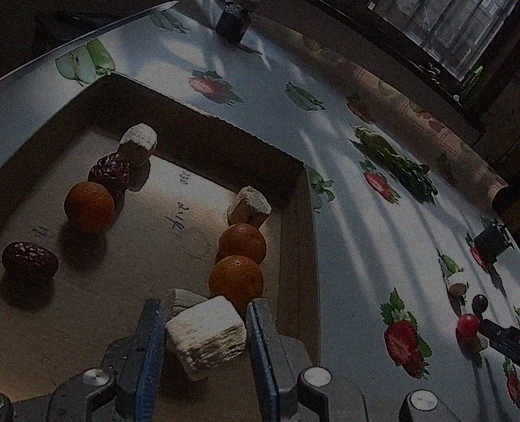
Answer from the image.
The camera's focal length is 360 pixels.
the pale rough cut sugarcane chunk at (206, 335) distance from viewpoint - 106 mm
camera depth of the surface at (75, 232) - 200 mm
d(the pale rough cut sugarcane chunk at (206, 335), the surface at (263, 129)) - 344 mm
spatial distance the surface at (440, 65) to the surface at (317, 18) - 600 mm
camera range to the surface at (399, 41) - 1281 mm
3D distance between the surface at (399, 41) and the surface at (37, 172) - 1471 mm
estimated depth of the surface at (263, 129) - 421 mm
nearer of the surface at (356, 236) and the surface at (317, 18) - The surface at (356, 236)
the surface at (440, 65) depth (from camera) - 1319 mm
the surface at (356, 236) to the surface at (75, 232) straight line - 272 mm
